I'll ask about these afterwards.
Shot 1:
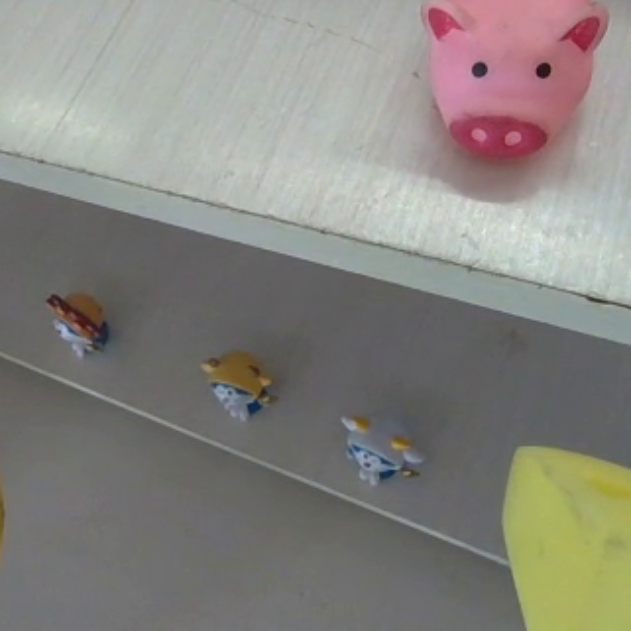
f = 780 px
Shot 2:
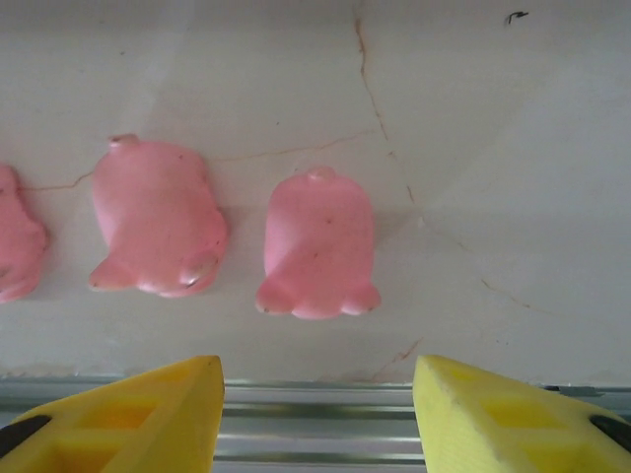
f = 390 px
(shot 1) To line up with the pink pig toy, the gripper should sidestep right.
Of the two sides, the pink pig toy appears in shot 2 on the left.
